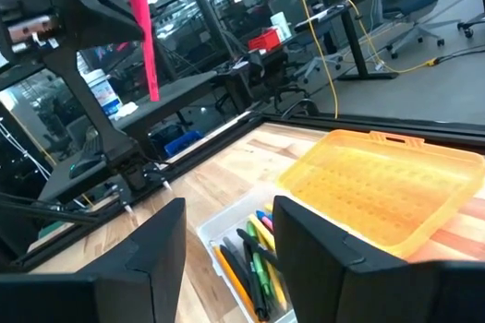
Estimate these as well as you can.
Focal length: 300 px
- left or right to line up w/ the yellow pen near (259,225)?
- From what I can see, right.
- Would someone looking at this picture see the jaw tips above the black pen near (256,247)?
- Yes.
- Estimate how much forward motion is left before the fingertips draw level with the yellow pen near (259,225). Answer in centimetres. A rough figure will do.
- Still 25 cm.
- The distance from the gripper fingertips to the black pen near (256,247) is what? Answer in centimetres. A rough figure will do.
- 27 cm.
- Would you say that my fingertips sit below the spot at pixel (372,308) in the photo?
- No.
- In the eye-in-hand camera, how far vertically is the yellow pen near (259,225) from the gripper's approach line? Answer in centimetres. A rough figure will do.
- Target offset 17 cm down.
